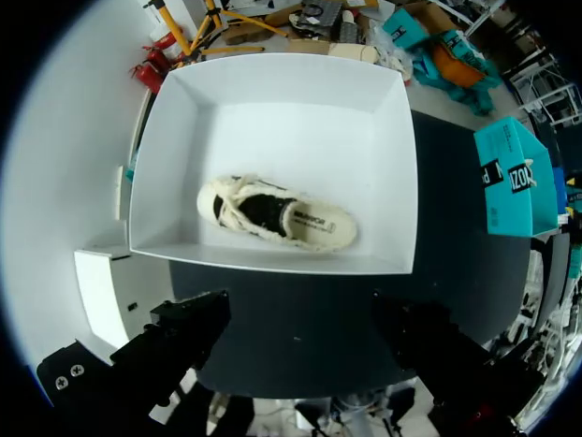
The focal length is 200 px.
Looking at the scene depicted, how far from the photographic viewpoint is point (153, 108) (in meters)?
0.216

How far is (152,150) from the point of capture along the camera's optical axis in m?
0.242

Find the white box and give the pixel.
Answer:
(275, 259)

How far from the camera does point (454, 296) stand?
330mm

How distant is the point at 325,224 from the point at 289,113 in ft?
0.736

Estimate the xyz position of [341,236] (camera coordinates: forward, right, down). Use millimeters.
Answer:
(305, 79, 28)

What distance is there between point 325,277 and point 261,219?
0.512 ft

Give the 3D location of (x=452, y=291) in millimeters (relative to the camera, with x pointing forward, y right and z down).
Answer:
(330, 383, 171)

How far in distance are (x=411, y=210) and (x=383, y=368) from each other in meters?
0.390

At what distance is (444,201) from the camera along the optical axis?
13.29 inches

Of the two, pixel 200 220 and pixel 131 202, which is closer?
pixel 131 202

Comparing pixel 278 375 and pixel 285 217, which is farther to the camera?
pixel 278 375

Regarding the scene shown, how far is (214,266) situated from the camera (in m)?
0.347

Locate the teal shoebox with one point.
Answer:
(509, 178)

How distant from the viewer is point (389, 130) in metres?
0.270

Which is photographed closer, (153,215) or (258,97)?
(153,215)

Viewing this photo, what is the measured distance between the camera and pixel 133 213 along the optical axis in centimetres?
21.5

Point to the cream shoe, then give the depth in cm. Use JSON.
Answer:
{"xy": [275, 211], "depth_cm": 28.3}

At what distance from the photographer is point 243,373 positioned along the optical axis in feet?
1.116

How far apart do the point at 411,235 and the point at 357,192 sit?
0.503 ft
